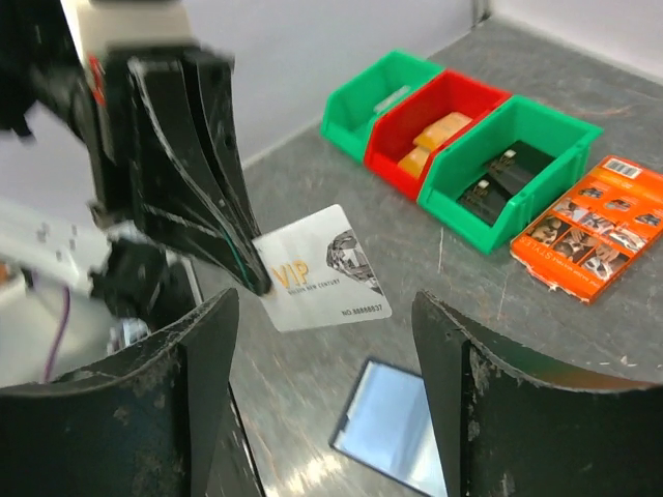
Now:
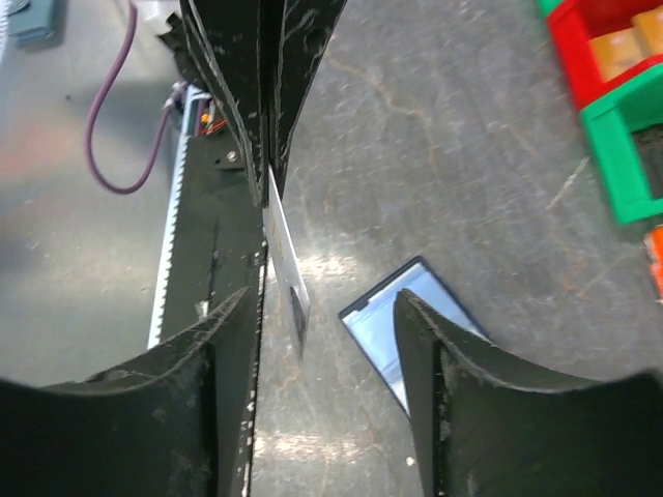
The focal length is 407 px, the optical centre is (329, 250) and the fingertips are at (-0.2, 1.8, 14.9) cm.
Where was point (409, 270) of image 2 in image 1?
[366, 372]
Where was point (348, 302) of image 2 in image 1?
[331, 428]
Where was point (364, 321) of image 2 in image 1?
[352, 434]
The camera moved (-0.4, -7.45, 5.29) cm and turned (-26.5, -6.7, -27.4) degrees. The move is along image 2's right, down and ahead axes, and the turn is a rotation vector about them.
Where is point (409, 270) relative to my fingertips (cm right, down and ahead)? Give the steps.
Match in image 1: (366, 372)
Lens distortion: small
Corrected for the turn = (366, 372) rotated by (26.5, 6.7, 27.4) degrees = (396, 201)
Parallax in y = 201 − 270 = -69 px
Pixels from centre = 201 − 250 = -49 px
Depth = (focal length × move down − pixels from centre × move ahead) / parallax = (407 × (-7.45) − (-49) × 5.29) / (-69) = (-3032.15 − (-259.21)) / (-69) = -2772.94 / (-69) = 40.2 cm
Right of the camera = (x − centre x) × depth / focal length = (409 − 329) × 40.2 / 407 = 7.9 cm
Down from the camera = (y − centre y) × depth / focal length = (270 − 250) × 40.2 / 407 = 2.0 cm
Offset = (right, down, depth) − fingertips = (7.9, 2.0, 40.2) − (-0.2, 1.8, 14.9) = (8.1, 0.2, 25.3) cm
Between the fingers? no
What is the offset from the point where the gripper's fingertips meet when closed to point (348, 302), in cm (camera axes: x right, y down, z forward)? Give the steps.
Match in image 1: (331, 428)
Lens distortion: small
Corrected for the turn = (331, 428) rotated by (26.5, 6.7, 27.4) degrees = (343, 230)
Parallax in y = 230 − 302 = -72 px
Pixels from centre = 230 − 250 = -20 px
Depth = (focal length × move down − pixels from centre × move ahead) / parallax = (407 × (-7.45) − (-20) × 5.29) / (-72) = (-3032.15 − (-105.8)) / (-72) = -2926.35 / (-72) = 40.6 cm
Right of the camera = (x − centre x) × depth / focal length = (348 − 329) × 40.6 / 407 = 1.9 cm
Down from the camera = (y − centre y) × depth / focal length = (302 − 250) × 40.6 / 407 = 5.2 cm
Offset = (right, down, depth) − fingertips = (1.9, 5.2, 40.6) − (-0.2, 1.8, 14.9) = (2.1, 3.4, 25.7) cm
Between the fingers? no
